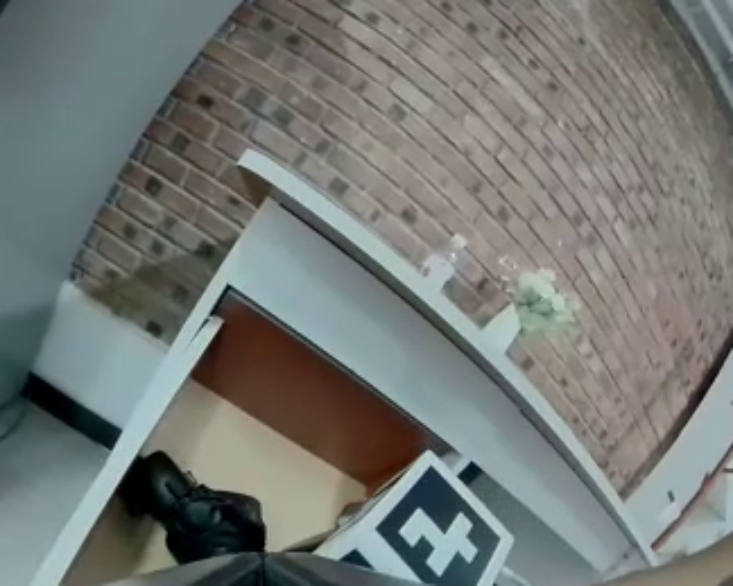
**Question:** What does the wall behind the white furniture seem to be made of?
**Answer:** Reddish-brown bricks

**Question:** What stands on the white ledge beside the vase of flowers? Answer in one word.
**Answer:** Bottle

**Question:** What is the distance between the camera and the spot at pixel (200, 512)? Reply in plain English.
**Answer:** Depth: 19.2 centimetres.

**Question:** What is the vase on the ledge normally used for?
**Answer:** It is used to hold and display flowers.

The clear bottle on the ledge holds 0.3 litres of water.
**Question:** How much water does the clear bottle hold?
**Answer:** 0.3 litres

